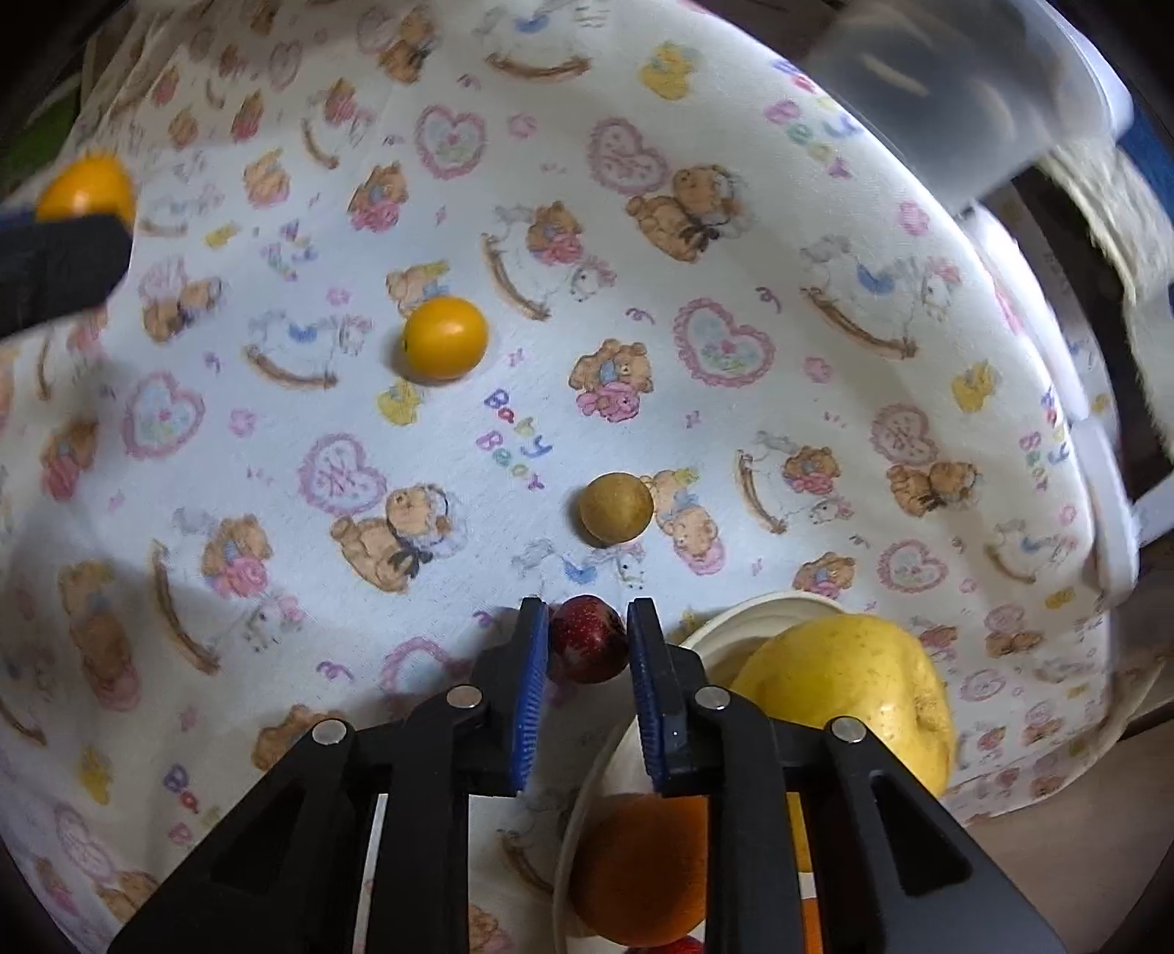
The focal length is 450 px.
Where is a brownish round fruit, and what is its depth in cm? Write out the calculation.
Pixel: (614, 507)
Edge pixels: (583, 524), (648, 491)
Size in pixels = √((648 − 583)² + (524 − 491)²) = 73 px
Real size ≈ 2.4 cm
Distance = focal length × real size ÷ size in pixels = 450 × 2.4 ÷ 73 = 14.8 cm
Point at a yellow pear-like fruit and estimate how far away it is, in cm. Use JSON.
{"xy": [851, 696], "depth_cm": 8.9}
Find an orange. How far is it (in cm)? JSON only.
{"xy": [638, 869], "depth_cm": 7.9}
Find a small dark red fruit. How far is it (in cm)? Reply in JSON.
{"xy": [587, 638], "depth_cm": 11.5}
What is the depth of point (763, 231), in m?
0.109
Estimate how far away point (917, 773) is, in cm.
7.6
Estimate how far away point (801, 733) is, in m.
0.069
